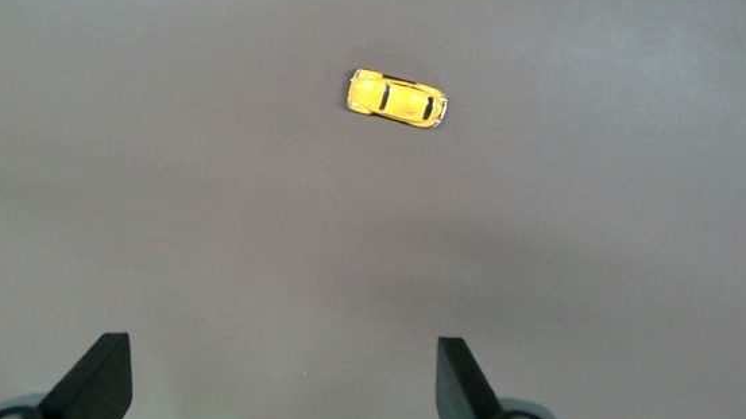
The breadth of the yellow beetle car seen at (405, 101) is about 1.7 inches.
